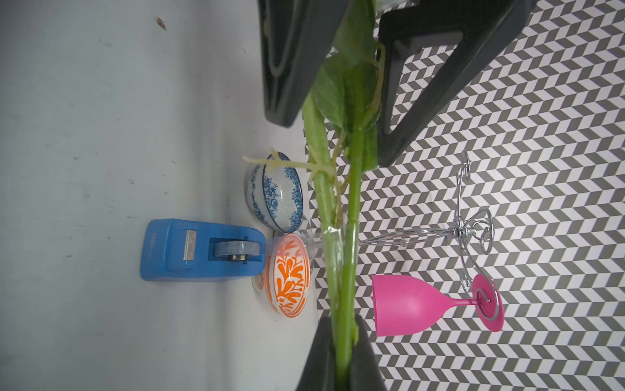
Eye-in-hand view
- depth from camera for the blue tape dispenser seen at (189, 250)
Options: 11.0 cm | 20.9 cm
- 20.9 cm
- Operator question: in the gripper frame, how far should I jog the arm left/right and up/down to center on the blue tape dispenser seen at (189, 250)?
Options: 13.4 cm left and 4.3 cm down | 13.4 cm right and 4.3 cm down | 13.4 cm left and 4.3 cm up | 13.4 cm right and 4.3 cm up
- 13.4 cm left and 4.3 cm down
